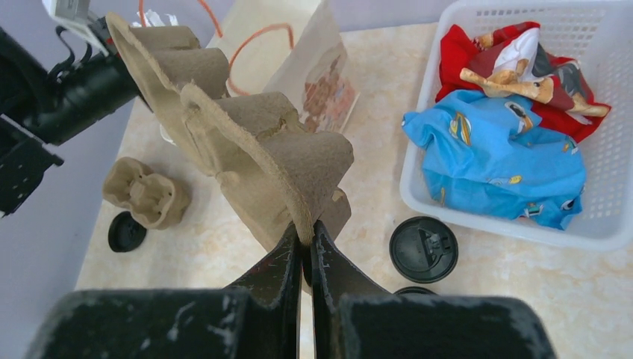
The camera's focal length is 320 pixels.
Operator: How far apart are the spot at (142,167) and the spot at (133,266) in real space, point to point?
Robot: 8.8 in
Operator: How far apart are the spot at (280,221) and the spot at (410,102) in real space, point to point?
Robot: 19.4 in
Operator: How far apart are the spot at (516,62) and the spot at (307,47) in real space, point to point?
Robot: 11.3 in
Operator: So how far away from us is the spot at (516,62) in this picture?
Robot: 17.1 in
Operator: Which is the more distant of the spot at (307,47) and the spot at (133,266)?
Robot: The spot at (133,266)
